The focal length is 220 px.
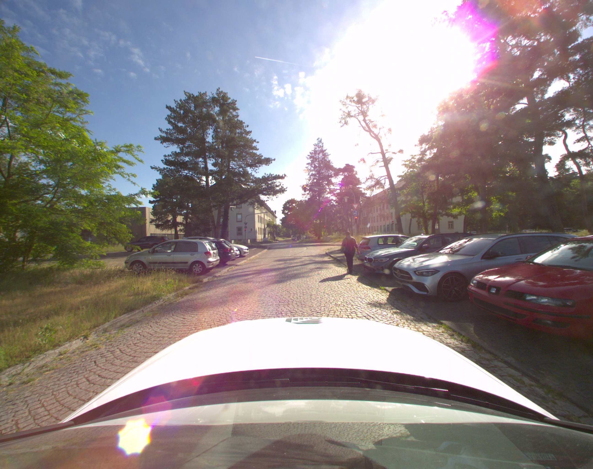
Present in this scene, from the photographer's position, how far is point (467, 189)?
75.4ft

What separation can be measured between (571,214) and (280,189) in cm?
9620

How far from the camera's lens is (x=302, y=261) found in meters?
13.3

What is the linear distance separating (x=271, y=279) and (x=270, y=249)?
2016 cm

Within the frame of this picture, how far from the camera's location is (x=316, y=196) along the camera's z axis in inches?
2025

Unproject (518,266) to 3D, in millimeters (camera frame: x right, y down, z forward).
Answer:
(3739, 569, 3805)

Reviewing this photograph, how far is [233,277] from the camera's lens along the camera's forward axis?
27.6 feet

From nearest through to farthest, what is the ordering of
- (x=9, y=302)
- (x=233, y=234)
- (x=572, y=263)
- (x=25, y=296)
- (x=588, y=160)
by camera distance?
1. (x=572, y=263)
2. (x=9, y=302)
3. (x=25, y=296)
4. (x=588, y=160)
5. (x=233, y=234)

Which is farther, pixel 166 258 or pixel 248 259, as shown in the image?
pixel 248 259

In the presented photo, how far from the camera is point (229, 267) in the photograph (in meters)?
12.0

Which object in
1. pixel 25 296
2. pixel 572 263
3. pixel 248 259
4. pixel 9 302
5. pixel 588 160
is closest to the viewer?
pixel 572 263

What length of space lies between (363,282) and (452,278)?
9.15 ft

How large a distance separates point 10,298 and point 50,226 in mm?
2353

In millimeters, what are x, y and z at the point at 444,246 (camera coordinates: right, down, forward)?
(4248, 379, 6567)

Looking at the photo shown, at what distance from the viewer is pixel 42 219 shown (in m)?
6.85

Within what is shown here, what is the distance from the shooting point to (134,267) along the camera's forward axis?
756cm

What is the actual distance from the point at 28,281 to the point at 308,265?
9991 mm

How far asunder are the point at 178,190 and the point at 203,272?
67.4 feet

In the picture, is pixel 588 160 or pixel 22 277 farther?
pixel 588 160

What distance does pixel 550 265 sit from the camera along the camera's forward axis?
11.7 ft

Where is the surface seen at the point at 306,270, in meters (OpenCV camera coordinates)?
(0.26, 1.58, 9.58)

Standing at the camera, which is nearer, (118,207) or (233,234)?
(118,207)

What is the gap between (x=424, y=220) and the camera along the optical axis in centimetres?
3432
